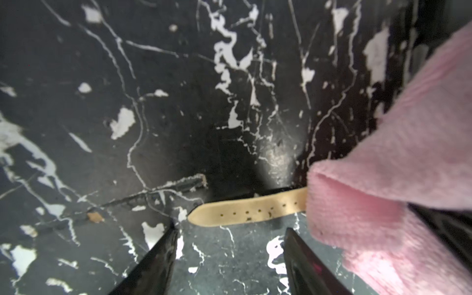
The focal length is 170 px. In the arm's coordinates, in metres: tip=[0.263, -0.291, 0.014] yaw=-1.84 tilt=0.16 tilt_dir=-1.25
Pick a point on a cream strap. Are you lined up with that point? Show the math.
Cream strap: pixel (264, 208)
Where the gripper would land: (232, 235)
Error right in the image ≈ 0.018 m
Error up in the image ≈ 0.018 m
Image right, in the arm's axes = (cos(yaw), sin(yaw)) = (cos(-1.84), sin(-1.84)) = (-0.266, -0.964)
Image up, in the arm's axes = (-sin(yaw), cos(yaw)) = (0.964, -0.266)
Move = error right · image right + error up · image up = 0.018 · (-0.266, -0.964) + 0.018 · (0.964, -0.266) = (0.013, -0.022) m
Target = tip + move = (0.263, -0.291) + (0.013, -0.022) = (0.276, -0.313) m
Distance to move = √(0.013² + (-0.022)²) = 0.026 m
Lined up (within 0.02 m)? 0.026 ≥ 0.02, so no
